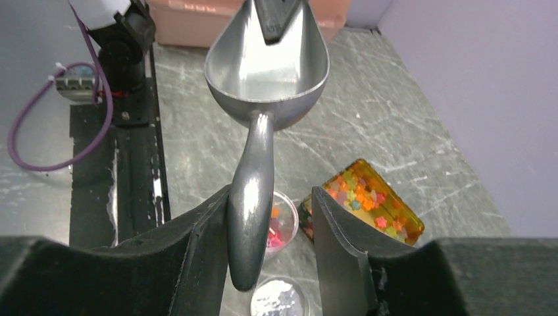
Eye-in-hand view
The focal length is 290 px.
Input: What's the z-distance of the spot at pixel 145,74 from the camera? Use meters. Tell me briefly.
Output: The spot at pixel 145,74 has a depth from the camera of 0.550 m.
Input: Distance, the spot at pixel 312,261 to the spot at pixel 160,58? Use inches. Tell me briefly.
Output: Straight-line distance, the spot at pixel 312,261 to the spot at pixel 160,58: 19.4 in.
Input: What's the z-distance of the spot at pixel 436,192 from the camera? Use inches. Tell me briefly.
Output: From the viewpoint of this photo, the spot at pixel 436,192 is 24.7 in away.
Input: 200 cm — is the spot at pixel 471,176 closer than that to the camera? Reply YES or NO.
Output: YES
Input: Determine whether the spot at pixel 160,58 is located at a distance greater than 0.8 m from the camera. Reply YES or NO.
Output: NO
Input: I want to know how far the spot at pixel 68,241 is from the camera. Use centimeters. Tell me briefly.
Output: The range from the camera to the spot at pixel 68,241 is 36.8 cm.
